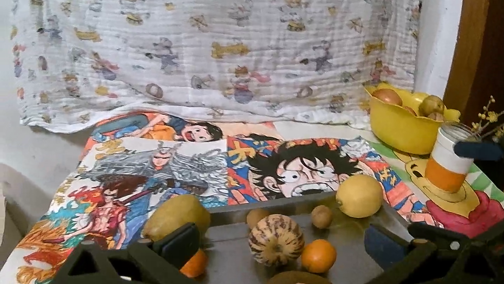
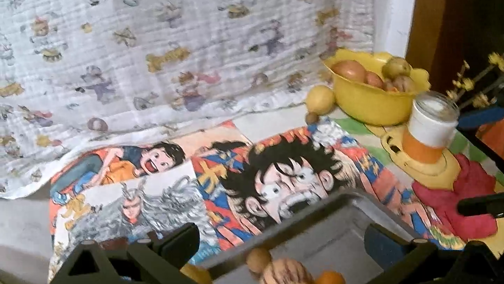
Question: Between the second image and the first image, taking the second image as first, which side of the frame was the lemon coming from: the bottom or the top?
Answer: the top

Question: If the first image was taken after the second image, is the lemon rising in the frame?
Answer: no

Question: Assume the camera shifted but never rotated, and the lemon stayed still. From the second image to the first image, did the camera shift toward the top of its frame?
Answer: yes

